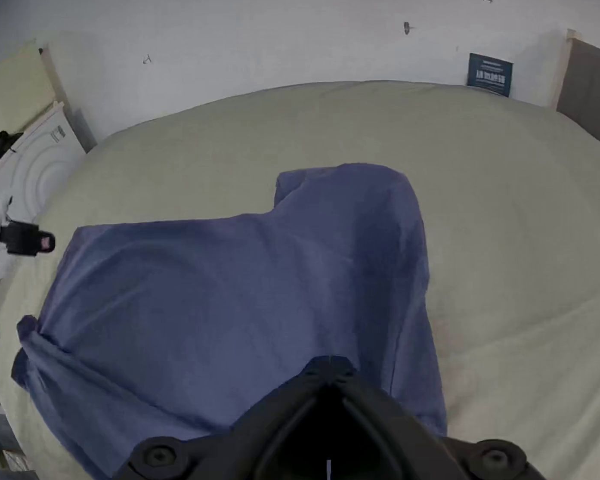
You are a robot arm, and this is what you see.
Q: In this picture, how far from the camera is the point at (x=353, y=207)?
A. 55 centimeters
B. 22 centimeters
C. 35 centimeters
D. 14 centimeters
A: B. 22 centimeters
Q: Work out how far the point at (x=187, y=120) is from the camera's viewpoint.
A. 32 centimeters
B. 68 centimeters
C. 144 centimeters
D. 302 centimeters
A: B. 68 centimeters
Q: Where along the depth axis is the point at (x=349, y=306), counting from the camera?
A. 9 centimeters
B. 27 centimeters
C. 18 centimeters
D. 13 centimeters
A: C. 18 centimeters
Q: Pick the nearer of the point at (x=495, y=383) and the point at (x=188, y=236).
A. the point at (x=188, y=236)
B. the point at (x=495, y=383)
A: B. the point at (x=495, y=383)
Q: Measure how far the point at (x=495, y=383) and the point at (x=469, y=81) are from each other.
A. 156 centimeters
B. 91 centimeters
A: B. 91 centimeters
